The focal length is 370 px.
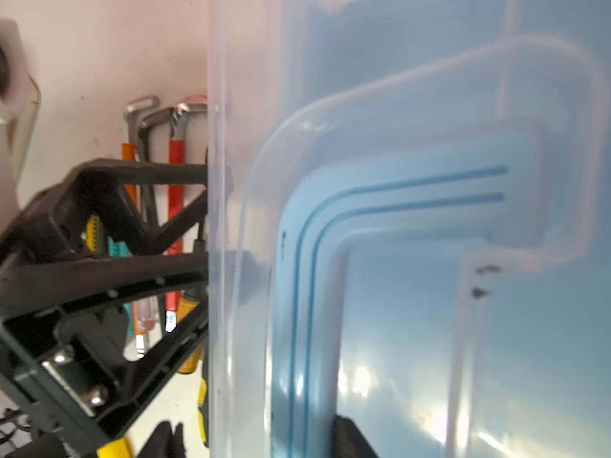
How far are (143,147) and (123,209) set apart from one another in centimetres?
11.1

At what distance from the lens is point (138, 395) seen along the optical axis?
0.12 meters

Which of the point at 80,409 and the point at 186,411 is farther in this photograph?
the point at 186,411

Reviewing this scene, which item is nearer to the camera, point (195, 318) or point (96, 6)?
point (195, 318)

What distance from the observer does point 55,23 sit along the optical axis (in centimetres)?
33.9

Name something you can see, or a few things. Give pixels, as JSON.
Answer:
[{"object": "blue handle", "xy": [308, 330]}]

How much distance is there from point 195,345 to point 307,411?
5.8cm

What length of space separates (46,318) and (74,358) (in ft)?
0.06

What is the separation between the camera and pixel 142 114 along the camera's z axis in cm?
28.8

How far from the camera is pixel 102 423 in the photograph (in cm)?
12.1

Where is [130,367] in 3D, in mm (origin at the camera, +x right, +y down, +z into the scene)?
(-66, 49, 129)

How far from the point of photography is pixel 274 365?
9.9 cm

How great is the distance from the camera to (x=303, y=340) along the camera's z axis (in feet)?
0.33

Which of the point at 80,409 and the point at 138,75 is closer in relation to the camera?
the point at 80,409

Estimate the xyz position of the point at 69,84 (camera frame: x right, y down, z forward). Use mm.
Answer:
(-237, -136, 336)

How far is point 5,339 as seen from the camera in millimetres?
96

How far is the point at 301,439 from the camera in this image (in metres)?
0.09

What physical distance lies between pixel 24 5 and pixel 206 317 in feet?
1.48
